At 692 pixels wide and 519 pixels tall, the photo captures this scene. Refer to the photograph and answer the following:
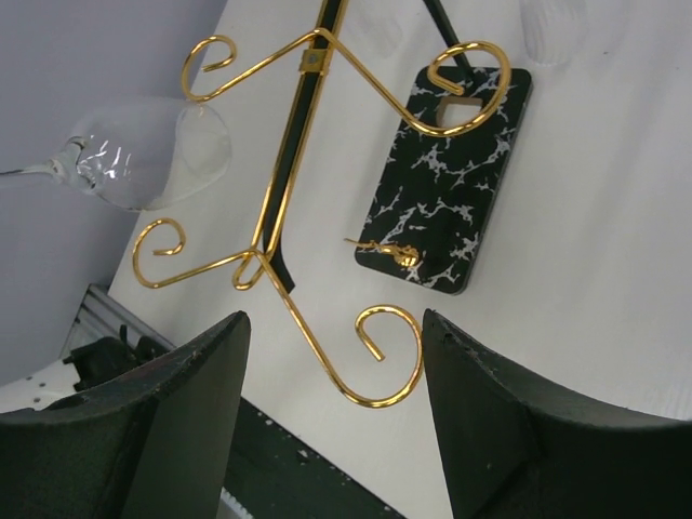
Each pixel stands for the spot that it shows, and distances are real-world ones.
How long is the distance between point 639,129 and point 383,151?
0.915 ft

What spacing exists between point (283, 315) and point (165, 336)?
240 millimetres

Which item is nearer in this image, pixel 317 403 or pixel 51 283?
pixel 317 403

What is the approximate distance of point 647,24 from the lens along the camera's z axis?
428mm

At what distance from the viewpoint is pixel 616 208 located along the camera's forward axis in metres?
0.408

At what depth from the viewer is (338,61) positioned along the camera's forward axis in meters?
0.622

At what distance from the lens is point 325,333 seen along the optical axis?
0.540 m

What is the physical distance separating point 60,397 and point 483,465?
1.857 feet

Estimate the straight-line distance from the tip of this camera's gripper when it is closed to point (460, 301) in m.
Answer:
0.343

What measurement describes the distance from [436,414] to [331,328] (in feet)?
1.364

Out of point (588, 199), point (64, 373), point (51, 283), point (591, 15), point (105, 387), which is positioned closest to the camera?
point (105, 387)

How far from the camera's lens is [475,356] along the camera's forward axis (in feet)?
0.333

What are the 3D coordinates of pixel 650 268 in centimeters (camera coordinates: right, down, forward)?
(28.0, 0.5, 38.5)

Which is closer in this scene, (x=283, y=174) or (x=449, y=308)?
(x=283, y=174)

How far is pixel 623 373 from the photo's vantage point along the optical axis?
1.246 ft

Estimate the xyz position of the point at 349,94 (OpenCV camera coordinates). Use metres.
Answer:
(0.006, -0.239, 0.599)

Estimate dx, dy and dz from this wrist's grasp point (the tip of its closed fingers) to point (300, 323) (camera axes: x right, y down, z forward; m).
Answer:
(-0.020, 0.012, 0.075)

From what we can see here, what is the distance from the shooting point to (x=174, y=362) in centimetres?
9.5

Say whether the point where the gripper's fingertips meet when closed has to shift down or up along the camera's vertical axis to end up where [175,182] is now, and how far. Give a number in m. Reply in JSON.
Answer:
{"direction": "up", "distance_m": 0.076}

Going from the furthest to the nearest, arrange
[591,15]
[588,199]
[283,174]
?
[591,15], [588,199], [283,174]

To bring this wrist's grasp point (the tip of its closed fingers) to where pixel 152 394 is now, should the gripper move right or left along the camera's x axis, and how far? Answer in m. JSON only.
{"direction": "left", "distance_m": 0.032}

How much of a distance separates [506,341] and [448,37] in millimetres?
308

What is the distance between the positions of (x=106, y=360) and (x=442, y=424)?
1.787 ft

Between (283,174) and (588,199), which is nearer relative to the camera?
(283,174)

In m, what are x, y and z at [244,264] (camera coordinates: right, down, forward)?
(-0.067, 0.001, 0.281)

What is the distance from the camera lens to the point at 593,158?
428mm

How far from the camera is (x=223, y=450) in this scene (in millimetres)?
117
